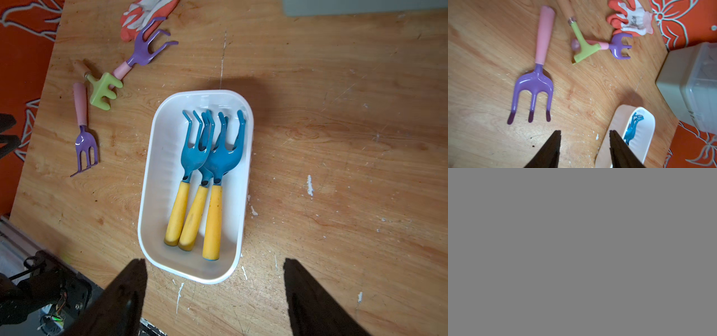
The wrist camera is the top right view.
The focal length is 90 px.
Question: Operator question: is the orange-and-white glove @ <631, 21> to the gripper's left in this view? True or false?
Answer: false

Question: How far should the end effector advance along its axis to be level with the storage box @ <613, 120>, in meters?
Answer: approx. 0.156 m

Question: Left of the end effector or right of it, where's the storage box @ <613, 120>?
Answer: right

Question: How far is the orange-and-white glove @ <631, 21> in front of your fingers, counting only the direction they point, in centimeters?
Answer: approx. 28.8 cm

